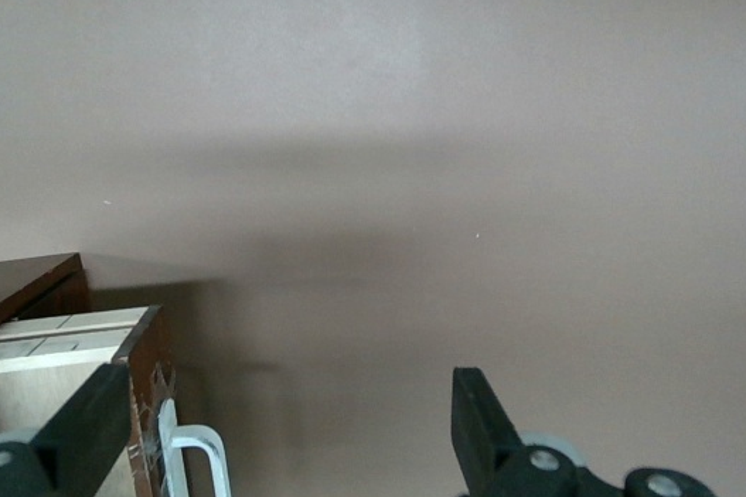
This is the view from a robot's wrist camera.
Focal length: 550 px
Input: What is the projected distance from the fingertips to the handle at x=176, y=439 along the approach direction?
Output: Around 172mm
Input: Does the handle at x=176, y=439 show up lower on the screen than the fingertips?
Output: Yes
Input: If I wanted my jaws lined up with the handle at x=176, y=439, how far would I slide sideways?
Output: Left: 86mm
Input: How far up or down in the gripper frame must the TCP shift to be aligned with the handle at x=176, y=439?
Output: Down: 154mm
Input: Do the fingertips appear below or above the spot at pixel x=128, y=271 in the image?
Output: Below
